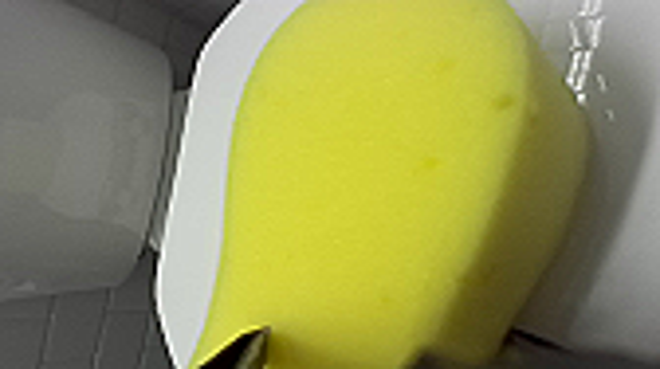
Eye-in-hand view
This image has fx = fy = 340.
Relative to the camera, point (163,151) sits at a depth of 42.8 centimetres.
The distance of the white lid at (198,198) from point (25,264) is about 24.6 centimetres.
Along the camera's viewing axis, point (25,264) is 37.6 centimetres out.
From the viewpoint of this photo, the white lid at (198,198) is 29.6 centimetres away.
Measured point to point, point (163,151) and point (170,272) are 17.6 centimetres apart.
The image puts point (170,272) at a depth of 31.8 centimetres.
Of point (190,210) and point (135,174), the lower depth value goes to point (190,210).
